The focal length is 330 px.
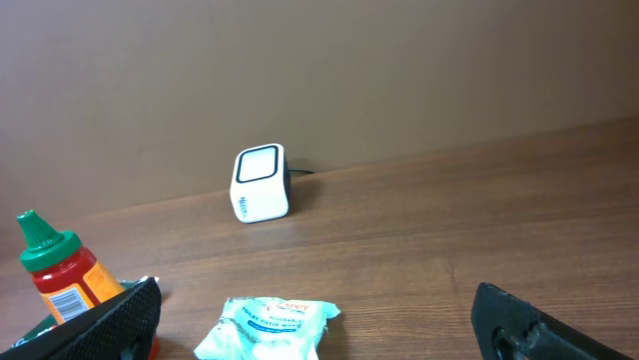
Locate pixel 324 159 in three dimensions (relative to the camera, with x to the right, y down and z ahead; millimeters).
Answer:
(16, -37, 632)

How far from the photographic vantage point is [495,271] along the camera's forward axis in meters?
0.322

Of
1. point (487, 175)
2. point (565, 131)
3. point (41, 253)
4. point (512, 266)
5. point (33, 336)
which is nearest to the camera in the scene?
point (41, 253)

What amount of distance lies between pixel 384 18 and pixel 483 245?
0.370 metres

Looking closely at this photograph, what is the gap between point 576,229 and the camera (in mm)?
346

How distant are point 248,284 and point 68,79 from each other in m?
0.544

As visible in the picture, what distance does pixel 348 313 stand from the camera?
12.54 inches

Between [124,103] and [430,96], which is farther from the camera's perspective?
[124,103]

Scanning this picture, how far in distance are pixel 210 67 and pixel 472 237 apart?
496 mm

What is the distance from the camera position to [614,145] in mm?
476

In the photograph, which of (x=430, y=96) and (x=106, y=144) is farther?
(x=106, y=144)

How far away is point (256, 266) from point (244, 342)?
0.149 metres

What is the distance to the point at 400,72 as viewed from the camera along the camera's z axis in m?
0.547

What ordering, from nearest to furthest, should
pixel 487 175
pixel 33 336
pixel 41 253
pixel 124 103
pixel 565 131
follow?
pixel 41 253 → pixel 33 336 → pixel 487 175 → pixel 565 131 → pixel 124 103

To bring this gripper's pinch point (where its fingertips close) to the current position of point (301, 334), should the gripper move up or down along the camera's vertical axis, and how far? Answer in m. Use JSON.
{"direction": "down", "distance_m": 0.098}

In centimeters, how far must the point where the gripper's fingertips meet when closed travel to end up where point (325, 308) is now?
23.3

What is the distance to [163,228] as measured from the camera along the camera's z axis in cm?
58.9

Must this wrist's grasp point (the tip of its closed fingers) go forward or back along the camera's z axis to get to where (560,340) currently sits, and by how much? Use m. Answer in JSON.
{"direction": "back", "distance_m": 0.032}

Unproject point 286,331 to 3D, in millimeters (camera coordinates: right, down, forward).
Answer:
(-27, 134, 284)

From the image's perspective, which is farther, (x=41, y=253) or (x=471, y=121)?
(x=471, y=121)

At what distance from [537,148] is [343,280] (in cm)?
40.2

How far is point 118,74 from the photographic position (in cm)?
59.4

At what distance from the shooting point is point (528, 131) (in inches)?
22.42

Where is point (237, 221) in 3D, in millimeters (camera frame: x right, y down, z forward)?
(-133, 72, 545)

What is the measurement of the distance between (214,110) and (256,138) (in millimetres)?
93

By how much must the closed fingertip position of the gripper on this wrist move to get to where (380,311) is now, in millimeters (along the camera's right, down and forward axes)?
(62, 93, 218)

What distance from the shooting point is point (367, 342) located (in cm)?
28.6
